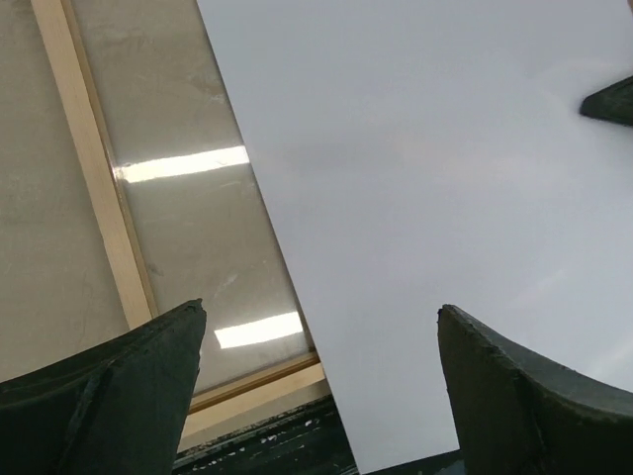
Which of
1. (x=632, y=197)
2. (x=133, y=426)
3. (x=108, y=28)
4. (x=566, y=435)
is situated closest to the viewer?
(x=566, y=435)

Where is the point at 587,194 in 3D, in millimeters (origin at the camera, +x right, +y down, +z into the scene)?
(211, -33, 314)

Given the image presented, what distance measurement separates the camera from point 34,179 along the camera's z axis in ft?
0.897

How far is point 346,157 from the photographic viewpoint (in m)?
0.343

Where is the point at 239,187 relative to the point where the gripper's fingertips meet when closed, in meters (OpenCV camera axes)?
(-0.059, -0.063, 0.174)

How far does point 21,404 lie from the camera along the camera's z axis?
2.60 inches

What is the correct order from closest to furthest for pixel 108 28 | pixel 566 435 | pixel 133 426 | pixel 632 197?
pixel 566 435 → pixel 133 426 → pixel 108 28 → pixel 632 197

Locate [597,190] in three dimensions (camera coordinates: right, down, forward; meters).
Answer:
(0.217, -0.036, 0.312)

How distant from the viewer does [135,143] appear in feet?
0.960

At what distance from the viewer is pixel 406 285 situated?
350mm

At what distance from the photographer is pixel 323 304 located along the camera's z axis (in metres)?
0.354

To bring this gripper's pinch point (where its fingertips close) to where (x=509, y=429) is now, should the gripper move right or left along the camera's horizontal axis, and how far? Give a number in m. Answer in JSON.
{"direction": "right", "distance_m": 0.037}

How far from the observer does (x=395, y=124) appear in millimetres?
339

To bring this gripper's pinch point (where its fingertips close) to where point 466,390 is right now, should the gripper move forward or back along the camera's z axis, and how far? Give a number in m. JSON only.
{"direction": "back", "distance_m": 0.037}

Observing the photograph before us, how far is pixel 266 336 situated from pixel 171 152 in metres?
0.156

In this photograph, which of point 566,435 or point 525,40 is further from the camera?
point 525,40

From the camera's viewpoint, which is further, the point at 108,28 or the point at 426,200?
the point at 426,200

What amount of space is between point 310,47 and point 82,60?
15.6cm

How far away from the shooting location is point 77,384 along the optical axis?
7.9 cm

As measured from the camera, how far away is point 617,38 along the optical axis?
29.1cm

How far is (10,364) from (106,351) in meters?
0.237

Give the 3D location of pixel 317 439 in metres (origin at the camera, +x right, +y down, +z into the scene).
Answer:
(0.002, 0.178, 0.372)

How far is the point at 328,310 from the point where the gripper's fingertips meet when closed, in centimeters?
21.0

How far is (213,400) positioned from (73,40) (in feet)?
0.847

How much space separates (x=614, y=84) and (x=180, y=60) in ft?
0.993

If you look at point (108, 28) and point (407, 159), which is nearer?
point (108, 28)

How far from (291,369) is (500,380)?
11.04 inches
